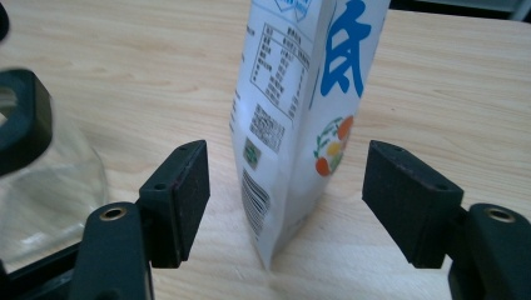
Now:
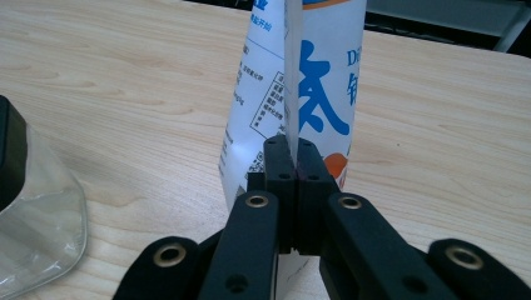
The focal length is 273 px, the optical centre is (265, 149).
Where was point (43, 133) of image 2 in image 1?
[61, 114]
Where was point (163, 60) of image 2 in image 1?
[168, 45]
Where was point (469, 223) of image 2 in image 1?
[459, 175]
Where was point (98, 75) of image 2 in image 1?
[108, 62]
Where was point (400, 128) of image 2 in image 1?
[395, 94]
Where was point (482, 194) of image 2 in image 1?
[474, 150]
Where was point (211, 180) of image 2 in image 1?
[216, 148]
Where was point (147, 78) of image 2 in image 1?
[153, 62]
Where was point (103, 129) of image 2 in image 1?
[115, 108]
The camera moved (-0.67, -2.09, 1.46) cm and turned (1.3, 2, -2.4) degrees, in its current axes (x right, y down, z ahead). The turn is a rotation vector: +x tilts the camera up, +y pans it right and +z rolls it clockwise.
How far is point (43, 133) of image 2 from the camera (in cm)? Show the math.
Same point in image 1: (61, 114)
Lens distortion: small
Corrected for the turn = (61, 114) rotated by (-1.3, -2, 2.4) degrees = (48, 111)
Shift in y = 111 − 133 = -22 px
Pixels from centre = 111 − 149 = -38 px
Depth = (focal length × move down − pixels from centre × move ahead) / shift = (273 × (-2.09) − (-38) × 1.46) / (-22) = (-570.57 − (-55.48)) / (-22) = -515.09 / (-22) = 23.4 cm
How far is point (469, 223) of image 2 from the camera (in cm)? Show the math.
Same point in image 1: (459, 175)
Lens distortion: small
Corrected for the turn = (459, 175) rotated by (-1.3, -2, 2.4) degrees = (444, 188)
Shift in y = 188 − 223 = -35 px
Pixels from centre = 188 − 149 = 39 px
Depth = (focal length × move down − pixels from centre × move ahead) / shift = (273 × (-2.09) − 39 × 1.46) / (-35) = (-570.57 − 56.94) / (-35) = -627.51 / (-35) = 17.9 cm
